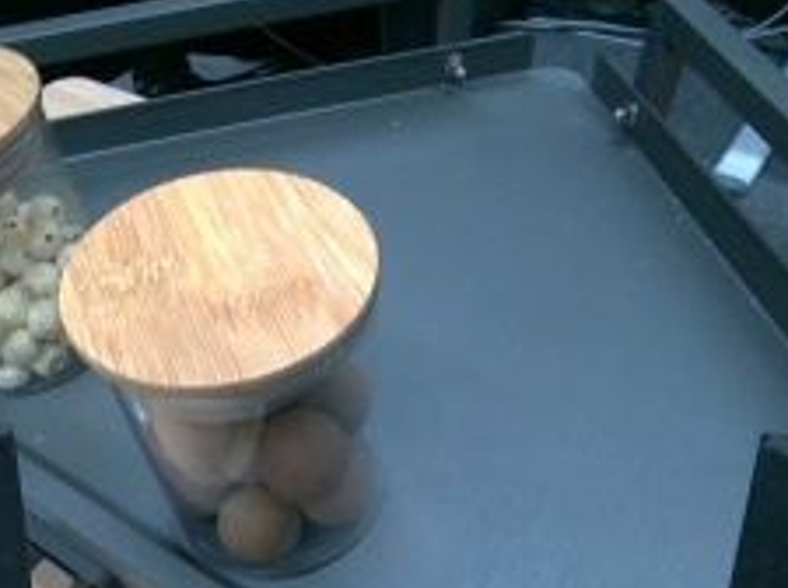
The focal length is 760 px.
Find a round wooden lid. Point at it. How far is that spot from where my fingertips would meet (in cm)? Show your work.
Where the fingertips would meet: pixel (371, 449), depth: about 11.2 cm
Round wooden lid: pixel (222, 271), depth: about 15.5 cm
Forward = object depth - fingertip depth = 15.5 - 11.2 = 4.3 cm
Right of the fingertips: about -2.7 cm
Down from the fingertips: about -3.4 cm
Total distance = sqrt(forward^2 + right^2 + down^2) = sqrt(4.3^2 + (-2.7)^2 + (-3.4)^2) = 6.1 cm
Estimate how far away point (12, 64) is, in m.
0.21
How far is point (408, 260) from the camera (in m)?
0.27
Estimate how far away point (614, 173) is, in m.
0.29
